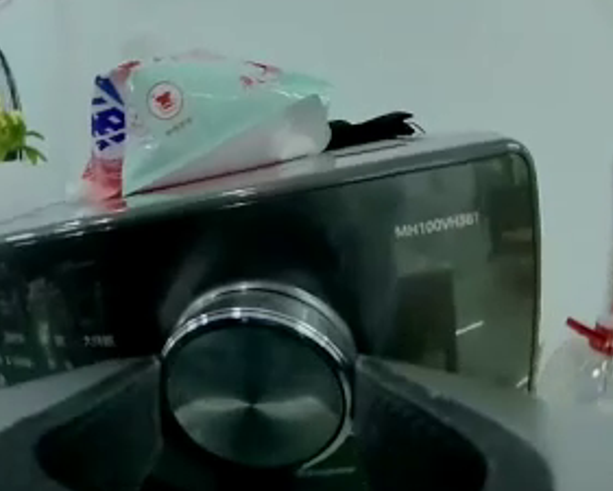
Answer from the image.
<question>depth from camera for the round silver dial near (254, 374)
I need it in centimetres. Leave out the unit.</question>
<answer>9.5</answer>
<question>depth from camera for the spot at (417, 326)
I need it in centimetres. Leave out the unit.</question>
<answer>11.2</answer>
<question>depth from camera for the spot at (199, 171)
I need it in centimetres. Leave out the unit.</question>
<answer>21.4</answer>
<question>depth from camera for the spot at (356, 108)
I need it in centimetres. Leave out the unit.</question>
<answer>79.8</answer>
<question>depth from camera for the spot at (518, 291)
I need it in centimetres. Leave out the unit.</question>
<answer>11.0</answer>
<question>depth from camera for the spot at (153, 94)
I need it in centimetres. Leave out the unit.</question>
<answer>17.8</answer>
